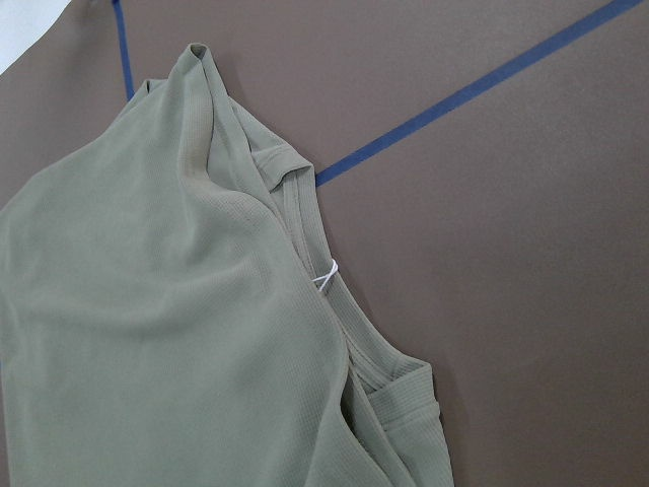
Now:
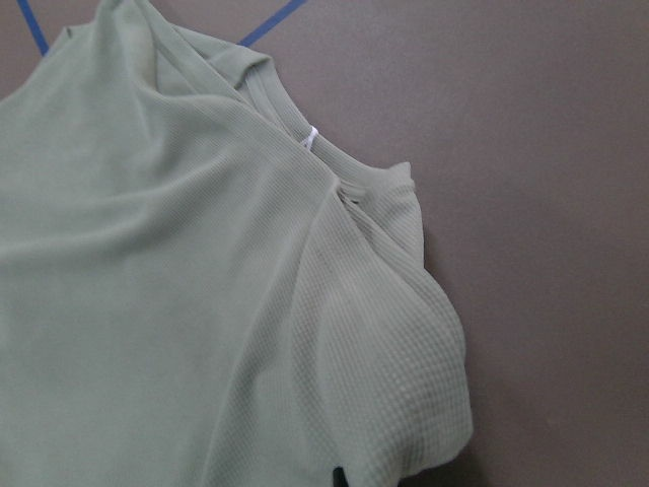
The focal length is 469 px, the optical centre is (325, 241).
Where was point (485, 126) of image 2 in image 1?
[580, 398]
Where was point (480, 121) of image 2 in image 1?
[575, 388]
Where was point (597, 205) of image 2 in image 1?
out of view
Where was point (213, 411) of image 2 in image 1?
out of view
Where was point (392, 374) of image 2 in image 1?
out of view
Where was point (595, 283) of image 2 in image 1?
out of view
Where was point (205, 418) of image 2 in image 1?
out of view
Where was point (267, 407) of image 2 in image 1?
out of view
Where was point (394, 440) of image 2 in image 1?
out of view
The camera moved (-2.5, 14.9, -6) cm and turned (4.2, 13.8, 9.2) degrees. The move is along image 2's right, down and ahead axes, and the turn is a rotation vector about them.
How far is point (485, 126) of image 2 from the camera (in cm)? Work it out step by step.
Match in image 1: (580, 398)
Lens distortion: small
With the camera's turn undone = (580, 398) rotated by (-4.2, -13.8, -9.2) degrees = (475, 388)
Parallax in y = 388 − 126 = 262 px
Pixels from centre = 388 − 241 = 147 px
Depth = (focal length × move down − pixels from centre × move ahead) ÷ parallax = (469 × 14.9 − 147 × (-6)) ÷ 262 = (6988.1 − (-882)) ÷ 262 = 7870.1 ÷ 262 = 30.0 cm
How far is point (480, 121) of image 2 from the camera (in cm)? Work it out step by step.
Match in image 1: (575, 388)
Lens distortion: small
With the camera's turn undone = (575, 388) rotated by (-4.2, -13.8, -9.2) degrees = (469, 380)
Parallax in y = 380 − 121 = 259 px
Pixels from centre = 380 − 241 = 139 px
Depth = (focal length × move down − pixels from centre × move ahead) ÷ parallax = (469 × 14.9 − 139 × (-6)) ÷ 259 = (6988.1 − (-834)) ÷ 259 = 7822.1 ÷ 259 = 30.2 cm
